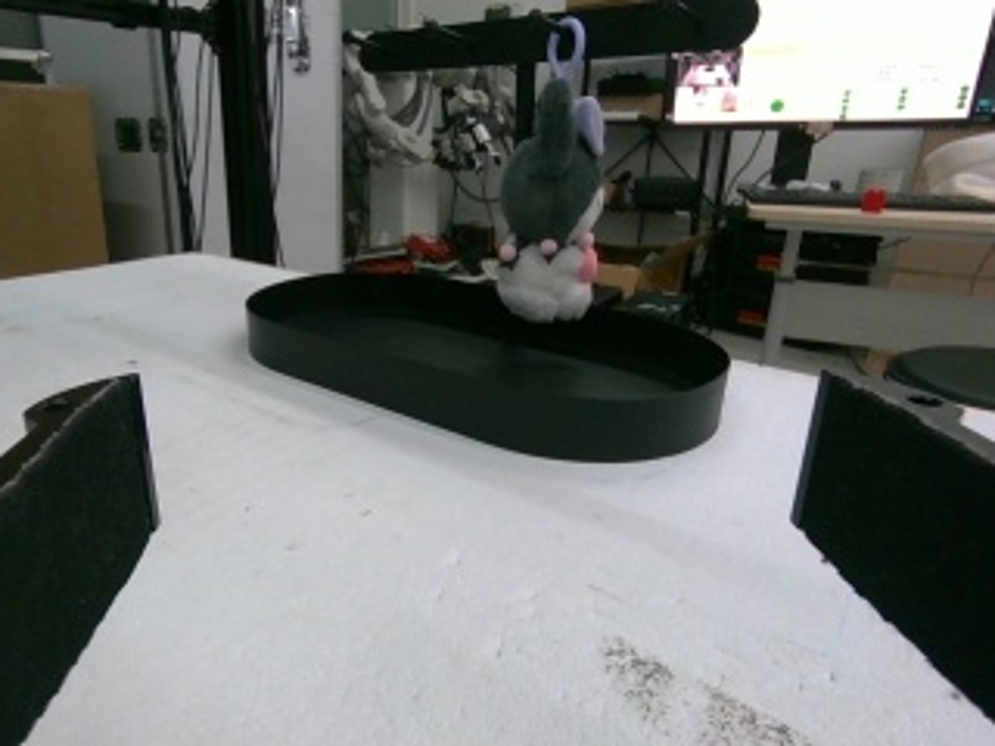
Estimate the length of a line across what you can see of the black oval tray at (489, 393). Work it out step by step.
Physical size ≈ 25.8 cm
Edge pixels: (245, 335), (724, 395)
Size in pixels = √((724 − 245)² + (395 − 335)²) = 483 px
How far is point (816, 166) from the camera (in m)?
2.636
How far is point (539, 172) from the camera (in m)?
0.353
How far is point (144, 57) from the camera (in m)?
2.012
